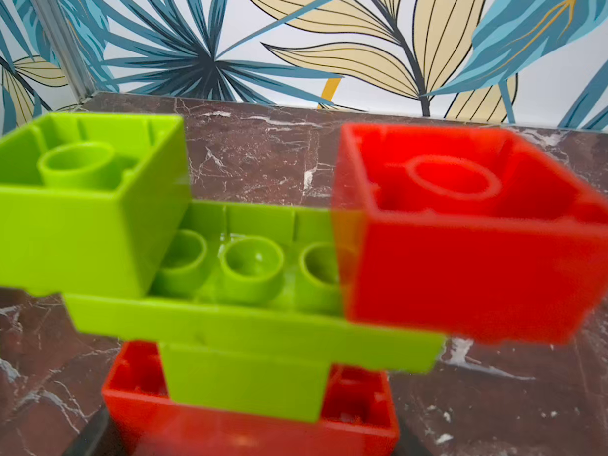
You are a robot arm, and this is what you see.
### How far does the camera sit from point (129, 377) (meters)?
Approximately 0.073 meters.

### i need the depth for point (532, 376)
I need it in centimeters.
Approximately 28.8 centimeters.

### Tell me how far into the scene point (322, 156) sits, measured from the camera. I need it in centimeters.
Approximately 46.2 centimeters.

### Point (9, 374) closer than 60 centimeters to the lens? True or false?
True.

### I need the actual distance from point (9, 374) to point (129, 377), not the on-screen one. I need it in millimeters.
Approximately 297 millimeters.

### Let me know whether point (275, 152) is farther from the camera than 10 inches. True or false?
True.

